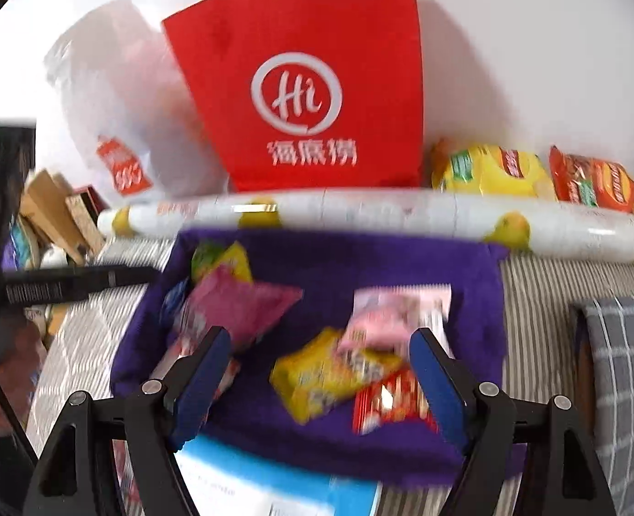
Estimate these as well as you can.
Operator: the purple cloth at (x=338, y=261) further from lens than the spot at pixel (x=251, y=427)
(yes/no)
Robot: yes
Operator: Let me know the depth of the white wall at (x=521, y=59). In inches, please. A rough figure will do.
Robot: Close to 8 in.
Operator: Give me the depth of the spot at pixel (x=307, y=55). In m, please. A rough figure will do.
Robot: That's 0.19 m.
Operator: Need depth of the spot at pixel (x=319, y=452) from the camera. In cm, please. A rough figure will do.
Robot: Estimated at 18 cm.
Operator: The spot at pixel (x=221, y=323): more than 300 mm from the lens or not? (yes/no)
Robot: no
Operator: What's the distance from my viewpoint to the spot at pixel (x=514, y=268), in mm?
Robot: About 248 mm.
